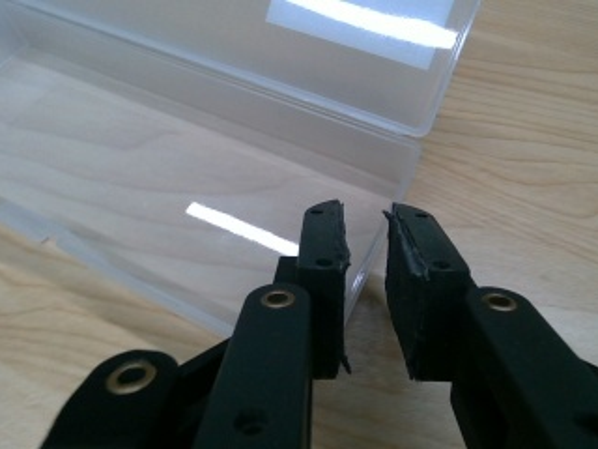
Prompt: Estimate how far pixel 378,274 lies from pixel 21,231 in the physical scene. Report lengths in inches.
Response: 4.4 in

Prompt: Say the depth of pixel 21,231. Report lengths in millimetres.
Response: 134 mm

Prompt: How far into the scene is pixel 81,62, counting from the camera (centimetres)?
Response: 17.1 cm

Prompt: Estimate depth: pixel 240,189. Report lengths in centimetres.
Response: 13.6 cm

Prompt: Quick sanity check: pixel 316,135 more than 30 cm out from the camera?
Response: Nope

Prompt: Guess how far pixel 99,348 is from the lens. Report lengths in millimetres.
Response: 114 mm

